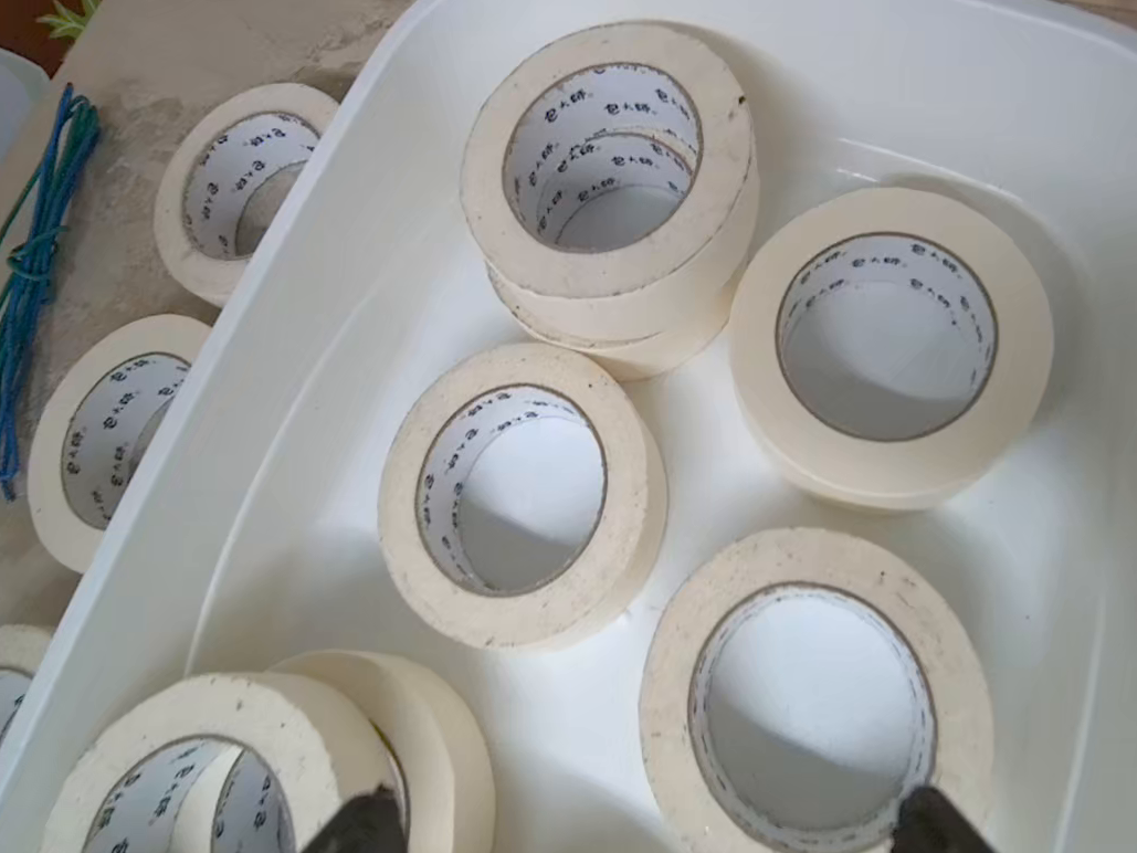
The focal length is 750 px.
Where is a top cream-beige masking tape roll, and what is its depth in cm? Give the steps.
Position in the image: (240, 159)
Edges: (172, 275), (283, 83)
Size in pixels = sqrt((283 - 172)^2 + (275 - 83)^2) = 222 px
Physical size: about 10.9 cm
Distance from the camera = focal length * physical size / size in pixels = 750 * 10.9 / 222 = 36.8 cm
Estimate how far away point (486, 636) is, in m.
0.278
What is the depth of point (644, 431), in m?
0.292
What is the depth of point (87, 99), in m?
0.450
